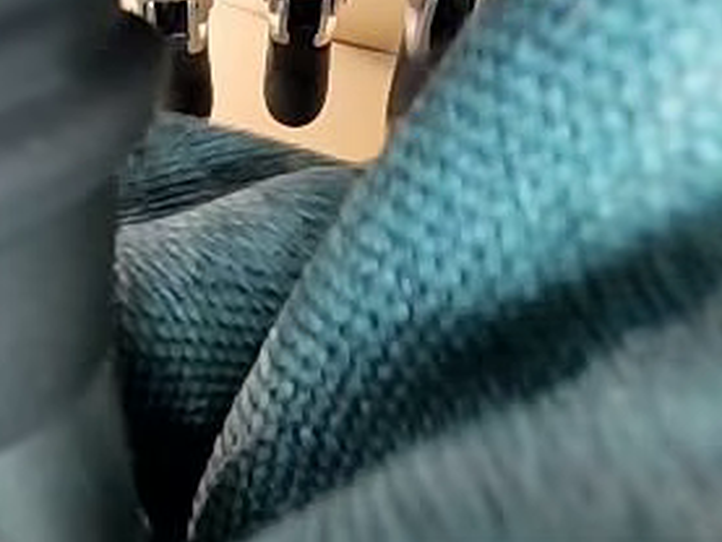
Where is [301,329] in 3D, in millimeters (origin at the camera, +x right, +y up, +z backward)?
(-5, -5, -69)

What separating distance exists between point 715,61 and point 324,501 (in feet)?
0.139

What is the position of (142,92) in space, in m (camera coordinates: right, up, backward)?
(-0.016, 0.013, -0.055)

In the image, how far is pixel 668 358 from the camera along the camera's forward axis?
5.8 centimetres

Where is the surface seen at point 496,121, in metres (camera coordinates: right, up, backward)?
(0.010, 0.012, -0.063)

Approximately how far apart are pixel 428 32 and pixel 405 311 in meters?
0.094

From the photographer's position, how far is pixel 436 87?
68 mm

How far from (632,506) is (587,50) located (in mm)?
32

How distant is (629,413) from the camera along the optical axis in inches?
2.21

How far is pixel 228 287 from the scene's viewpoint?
0.266 ft

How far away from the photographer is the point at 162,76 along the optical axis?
2.29 inches

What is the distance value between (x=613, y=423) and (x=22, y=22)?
0.047m

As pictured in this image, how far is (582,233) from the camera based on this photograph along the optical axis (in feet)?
0.209

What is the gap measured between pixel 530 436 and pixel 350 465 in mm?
18

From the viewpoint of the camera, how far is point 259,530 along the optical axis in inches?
2.74

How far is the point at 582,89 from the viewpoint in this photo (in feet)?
0.201

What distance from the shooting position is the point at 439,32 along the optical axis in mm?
146

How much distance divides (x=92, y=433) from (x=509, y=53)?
0.154ft
